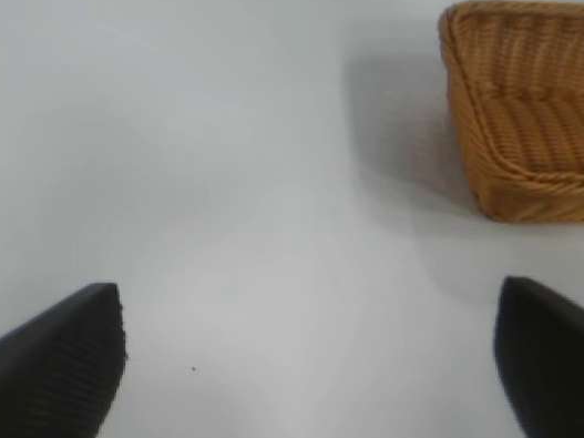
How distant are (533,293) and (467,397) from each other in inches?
11.33

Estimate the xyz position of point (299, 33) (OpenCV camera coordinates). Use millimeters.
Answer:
(8, -184, 563)

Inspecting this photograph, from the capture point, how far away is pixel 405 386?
0.372 m

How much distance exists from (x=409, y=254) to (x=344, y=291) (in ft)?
0.197

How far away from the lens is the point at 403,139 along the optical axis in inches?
19.38

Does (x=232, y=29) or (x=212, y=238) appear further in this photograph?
(x=232, y=29)

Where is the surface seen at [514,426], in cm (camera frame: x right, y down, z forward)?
(14.0, 13.0, 36.0)

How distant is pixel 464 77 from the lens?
0.425 metres

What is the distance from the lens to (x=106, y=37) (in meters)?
0.547

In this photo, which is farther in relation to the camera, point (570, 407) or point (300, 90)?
point (300, 90)

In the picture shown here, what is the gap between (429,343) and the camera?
38.9cm

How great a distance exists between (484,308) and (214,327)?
19.0 cm

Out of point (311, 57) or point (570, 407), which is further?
point (311, 57)

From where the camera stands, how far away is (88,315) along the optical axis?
107 mm

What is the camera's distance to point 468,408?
365 mm

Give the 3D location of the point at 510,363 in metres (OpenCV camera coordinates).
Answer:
(0.044, 0.029, 0.116)

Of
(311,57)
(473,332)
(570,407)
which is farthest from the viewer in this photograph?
(311,57)

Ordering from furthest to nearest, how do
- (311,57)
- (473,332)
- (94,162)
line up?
1. (311,57)
2. (94,162)
3. (473,332)

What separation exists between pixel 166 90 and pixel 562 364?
18.35 inches

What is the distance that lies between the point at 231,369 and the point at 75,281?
12.7cm

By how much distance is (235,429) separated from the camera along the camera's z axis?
353 millimetres

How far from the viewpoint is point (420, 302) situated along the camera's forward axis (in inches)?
15.98

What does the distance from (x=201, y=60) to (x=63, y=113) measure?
0.427ft
